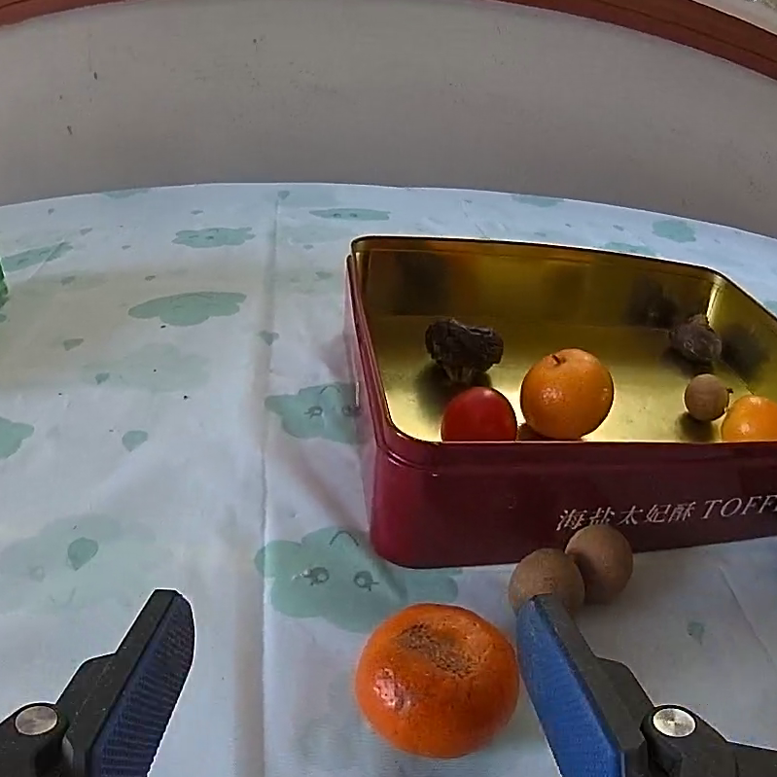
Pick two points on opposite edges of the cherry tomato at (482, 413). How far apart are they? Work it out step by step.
Actual size ≈ 2.8 cm
Opposite edges: (443, 413), (514, 413)
Size in pixels = 514 - 443 = 71 px
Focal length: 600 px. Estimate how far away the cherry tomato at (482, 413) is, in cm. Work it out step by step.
Depth = focal length * actual size / size in pixels = 600 * 2.8 / 71 = 23.7 cm
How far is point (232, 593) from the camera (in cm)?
18.6
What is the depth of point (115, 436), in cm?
24.5
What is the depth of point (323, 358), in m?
0.301
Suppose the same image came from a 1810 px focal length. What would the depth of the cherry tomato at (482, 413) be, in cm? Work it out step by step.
Depth = focal length * actual size / size in pixels = 1810 * 2.8 / 71 = 71.4 cm
